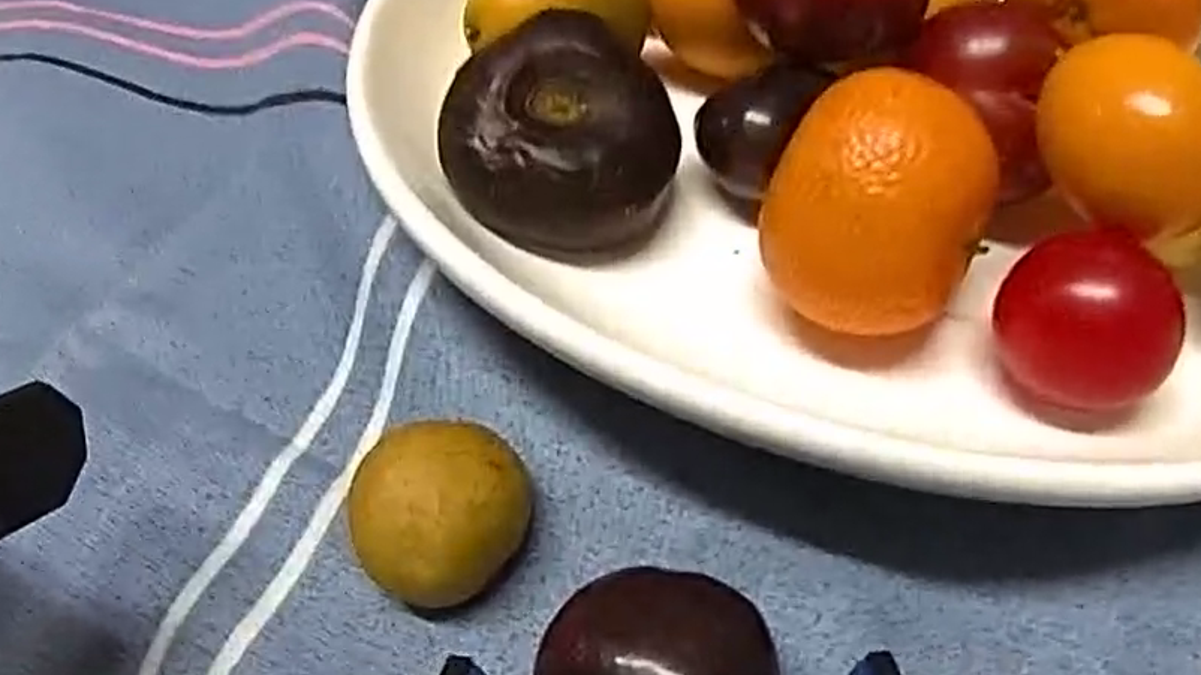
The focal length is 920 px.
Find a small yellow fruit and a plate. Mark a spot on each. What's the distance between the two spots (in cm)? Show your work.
Small yellow fruit: at (439, 512), depth: about 12.6 cm
Plate: at (680, 324), depth: about 16.3 cm
Gap across the image: about 4.6 cm
Depth gap = 16.3 - 12.6 = 3.7 cm
Total distance = sqrt(gap across the image^2 + depth gap^2) = sqrt(4.6^2 + 3.7^2) = 5.9 cm
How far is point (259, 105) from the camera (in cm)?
20.8
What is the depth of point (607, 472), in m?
0.147
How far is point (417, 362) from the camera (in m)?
0.157
